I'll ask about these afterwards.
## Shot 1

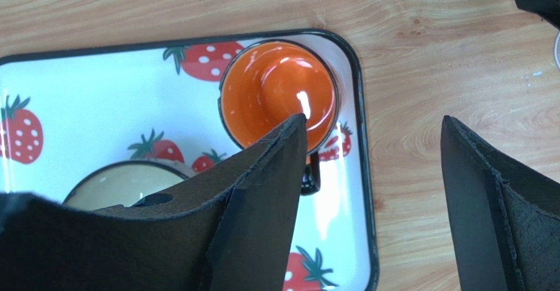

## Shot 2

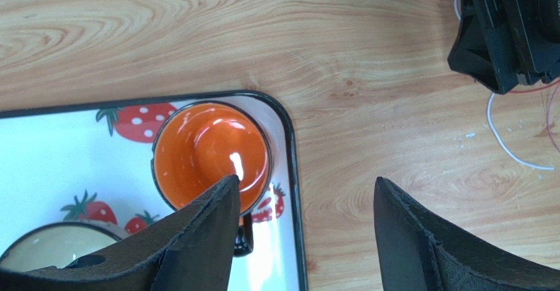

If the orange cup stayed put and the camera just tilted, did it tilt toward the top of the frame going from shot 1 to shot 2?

yes

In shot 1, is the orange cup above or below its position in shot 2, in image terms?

above

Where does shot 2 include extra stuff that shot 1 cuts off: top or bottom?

top

